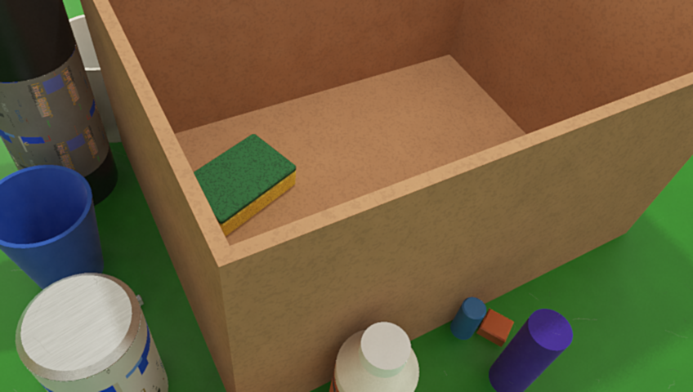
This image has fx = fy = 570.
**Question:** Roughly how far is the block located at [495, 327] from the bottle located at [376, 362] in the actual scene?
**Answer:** Approx. 17cm.

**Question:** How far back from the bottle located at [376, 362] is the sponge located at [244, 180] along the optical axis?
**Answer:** Approx. 18cm.

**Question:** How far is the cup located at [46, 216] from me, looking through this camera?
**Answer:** Approx. 46cm.

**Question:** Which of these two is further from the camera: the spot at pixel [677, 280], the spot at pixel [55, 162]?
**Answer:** The spot at pixel [677, 280].

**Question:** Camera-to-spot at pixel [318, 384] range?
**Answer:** Approx. 43cm.

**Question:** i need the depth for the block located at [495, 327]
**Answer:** Approx. 47cm.

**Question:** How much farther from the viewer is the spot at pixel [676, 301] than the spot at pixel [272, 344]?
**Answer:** Approx. 19cm.

